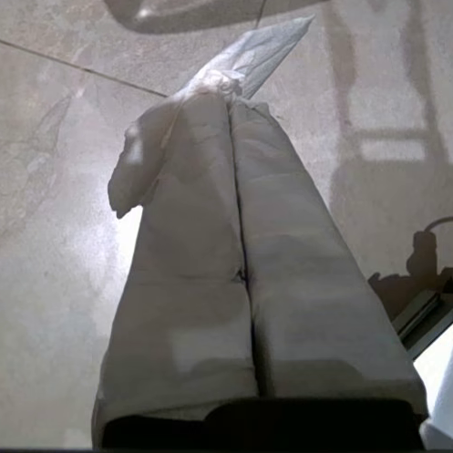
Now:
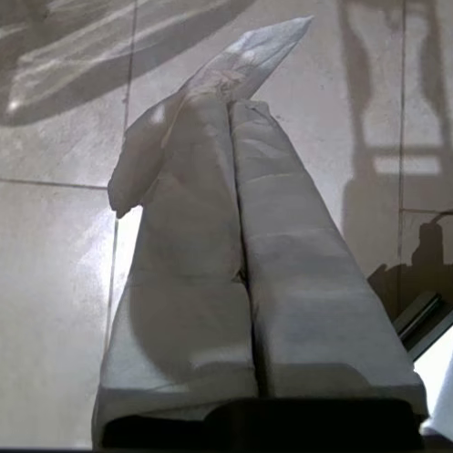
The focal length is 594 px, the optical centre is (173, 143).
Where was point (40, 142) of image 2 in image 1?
[161, 54]
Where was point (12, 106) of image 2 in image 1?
[142, 13]
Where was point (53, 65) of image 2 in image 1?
out of view
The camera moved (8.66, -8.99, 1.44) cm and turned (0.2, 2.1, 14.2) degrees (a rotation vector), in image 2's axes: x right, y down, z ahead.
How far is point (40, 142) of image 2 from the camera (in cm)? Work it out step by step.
In image 1: (161, 54)
Lens distortion: small
With the camera's turn undone = (161, 54) rotated by (-0.2, -2.1, -14.2) degrees = (118, 64)
Shift in x = 118 - 40 = 78 px
Pixels from centre = 118 - 173 = -55 px
Depth = (focal length · move right - pixels from centre · move ahead) / shift = (594 · 8.66 - (-55) · 1.44) / 78 = (5144.04 - (-79.2)) / 78 = 5223.24 / 78 = 67.0 cm
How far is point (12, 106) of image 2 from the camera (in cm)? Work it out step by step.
In image 1: (142, 13)
Lens distortion: small
With the camera's turn undone = (142, 13) rotated by (-0.2, -2.1, -14.2) degrees = (90, 29)
Shift in x = 90 - 12 = 78 px
Pixels from centre = 90 - 173 = -83 px
Depth = (focal length · move right - pixels from centre · move ahead) / shift = (594 · 8.66 - (-83) · 1.44) / 78 = (5144.04 - (-119.52)) / 78 = 5263.56 / 78 = 67.5 cm
